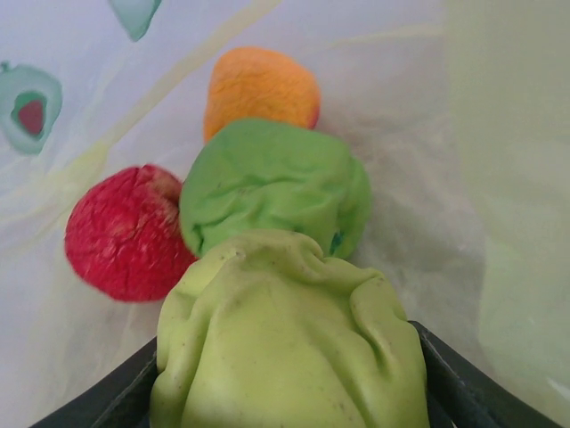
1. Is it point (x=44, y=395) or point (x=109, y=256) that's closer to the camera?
Looks like point (x=109, y=256).
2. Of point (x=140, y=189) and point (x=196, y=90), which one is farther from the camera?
Point (x=196, y=90) is deeper.
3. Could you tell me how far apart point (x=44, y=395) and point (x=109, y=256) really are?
Just about 4.1 inches.
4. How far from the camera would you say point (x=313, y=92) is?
About 6.9 inches.
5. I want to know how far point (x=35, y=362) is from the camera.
About 8.0 inches.
